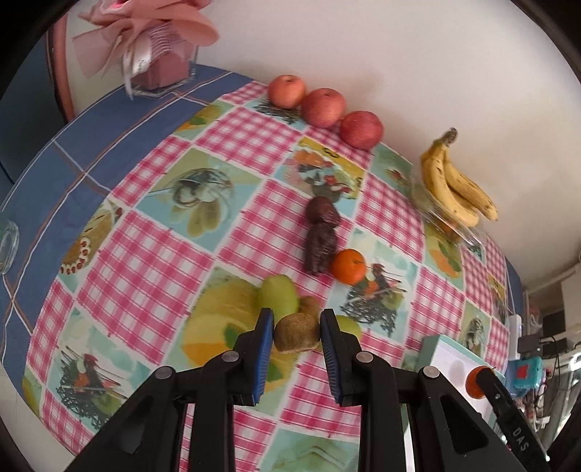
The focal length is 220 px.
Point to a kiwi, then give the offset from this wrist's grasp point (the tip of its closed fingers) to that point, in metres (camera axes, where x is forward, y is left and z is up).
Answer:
(297, 333), offset (-0.019, -0.002, -0.006)

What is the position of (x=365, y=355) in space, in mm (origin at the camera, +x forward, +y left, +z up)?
(74, -26, -37)

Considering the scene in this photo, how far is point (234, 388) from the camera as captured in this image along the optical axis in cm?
6.3

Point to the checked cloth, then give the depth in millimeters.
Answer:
(145, 254), 194 millimeters

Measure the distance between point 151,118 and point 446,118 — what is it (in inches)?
21.11

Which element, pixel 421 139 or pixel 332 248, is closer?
pixel 332 248

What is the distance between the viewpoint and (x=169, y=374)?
59mm

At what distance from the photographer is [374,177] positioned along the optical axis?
344 millimetres

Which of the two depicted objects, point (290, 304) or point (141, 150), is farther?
point (141, 150)

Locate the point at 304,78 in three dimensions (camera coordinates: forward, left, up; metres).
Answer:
(0.351, -0.021, 0.361)

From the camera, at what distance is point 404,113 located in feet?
1.09

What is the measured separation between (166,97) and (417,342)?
0.58m

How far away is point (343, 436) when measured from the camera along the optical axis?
0.590 ft

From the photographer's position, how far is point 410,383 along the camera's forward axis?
0.202 feet

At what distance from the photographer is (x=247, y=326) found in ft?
0.66

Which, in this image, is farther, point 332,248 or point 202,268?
point 332,248

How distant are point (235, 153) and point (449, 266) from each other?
38.1 cm

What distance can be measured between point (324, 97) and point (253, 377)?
39.2 cm

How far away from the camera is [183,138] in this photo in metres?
0.26
